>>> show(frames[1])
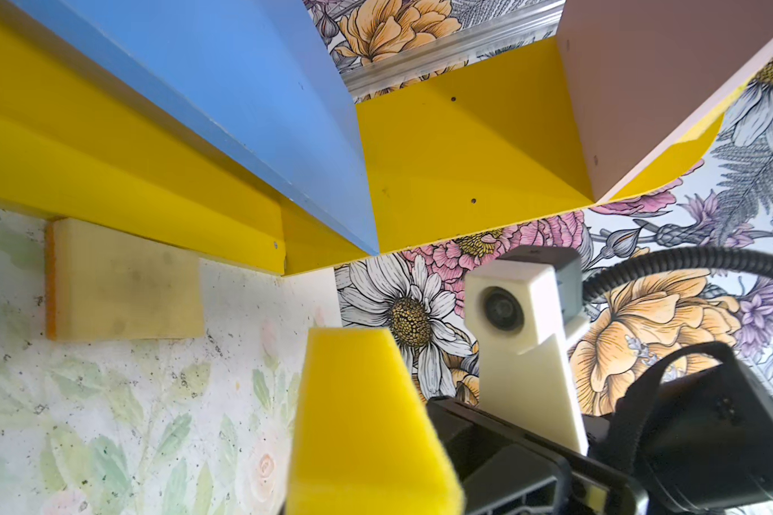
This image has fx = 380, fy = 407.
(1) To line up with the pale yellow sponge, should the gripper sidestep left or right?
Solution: left
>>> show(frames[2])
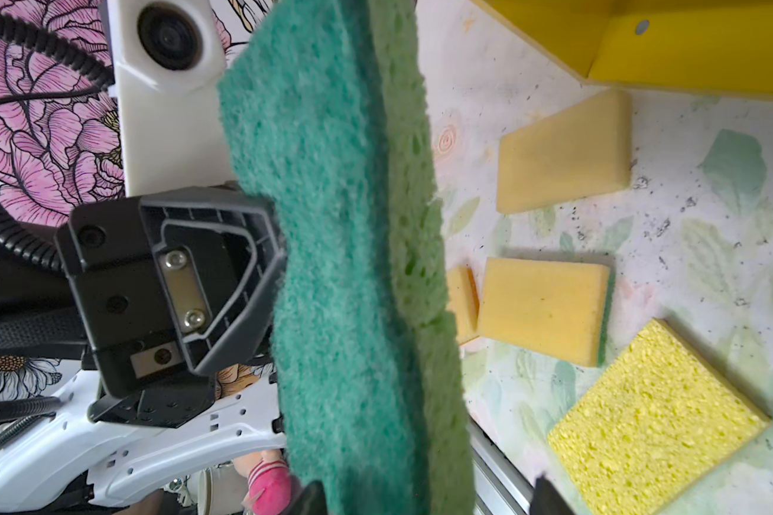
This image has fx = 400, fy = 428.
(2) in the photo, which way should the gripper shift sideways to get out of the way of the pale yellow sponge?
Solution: left
